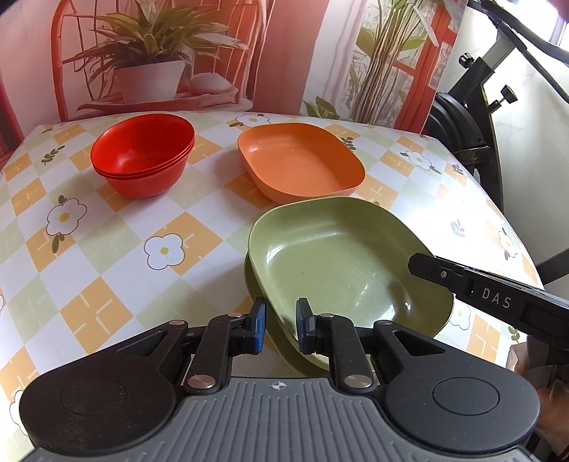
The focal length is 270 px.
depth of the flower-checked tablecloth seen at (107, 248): 22.3 cm
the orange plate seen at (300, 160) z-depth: 35.0 cm
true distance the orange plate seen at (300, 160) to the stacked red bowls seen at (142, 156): 20.9 cm
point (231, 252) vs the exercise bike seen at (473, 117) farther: the exercise bike seen at (473, 117)
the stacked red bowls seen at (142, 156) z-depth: 28.6 cm
